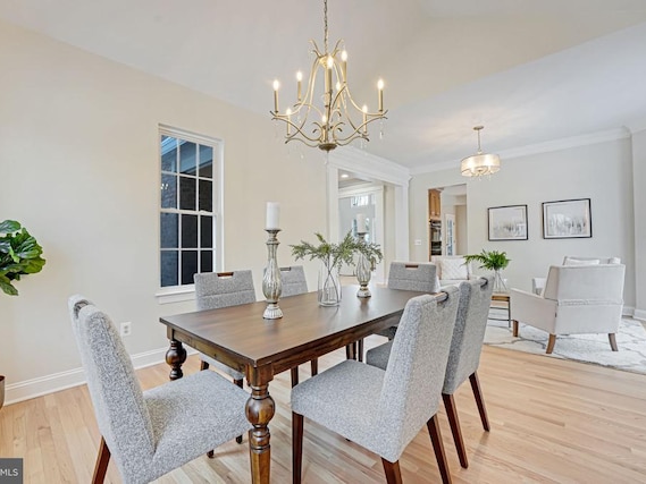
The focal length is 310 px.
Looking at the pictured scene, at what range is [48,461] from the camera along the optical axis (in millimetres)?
1563

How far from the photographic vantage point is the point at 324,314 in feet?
5.67

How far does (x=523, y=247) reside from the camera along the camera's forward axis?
5.72m

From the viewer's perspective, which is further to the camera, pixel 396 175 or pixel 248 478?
pixel 396 175

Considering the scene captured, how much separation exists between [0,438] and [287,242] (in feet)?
10.1

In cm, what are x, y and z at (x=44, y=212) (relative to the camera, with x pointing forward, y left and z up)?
(232, 218, 23)

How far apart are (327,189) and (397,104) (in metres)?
1.52

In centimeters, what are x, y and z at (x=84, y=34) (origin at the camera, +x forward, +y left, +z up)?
(245, 196, 171)

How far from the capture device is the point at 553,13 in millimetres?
2841

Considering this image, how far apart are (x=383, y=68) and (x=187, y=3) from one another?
7.83ft

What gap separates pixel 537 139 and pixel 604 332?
3.38m

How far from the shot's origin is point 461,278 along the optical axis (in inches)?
216

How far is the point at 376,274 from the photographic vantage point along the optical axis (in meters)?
7.89

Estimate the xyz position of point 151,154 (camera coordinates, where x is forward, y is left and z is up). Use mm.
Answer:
(2897, 1649, 837)

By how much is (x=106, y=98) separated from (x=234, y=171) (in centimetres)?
135

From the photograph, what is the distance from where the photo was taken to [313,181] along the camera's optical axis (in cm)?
460

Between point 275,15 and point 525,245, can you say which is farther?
point 525,245

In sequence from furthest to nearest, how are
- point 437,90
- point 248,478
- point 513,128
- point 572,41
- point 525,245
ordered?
point 525,245, point 513,128, point 437,90, point 572,41, point 248,478

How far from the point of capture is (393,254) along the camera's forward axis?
24.5ft

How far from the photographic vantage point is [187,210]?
327 centimetres

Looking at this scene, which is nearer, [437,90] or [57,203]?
[57,203]

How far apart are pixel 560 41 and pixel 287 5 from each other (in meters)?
2.54

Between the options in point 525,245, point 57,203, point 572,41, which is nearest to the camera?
point 57,203
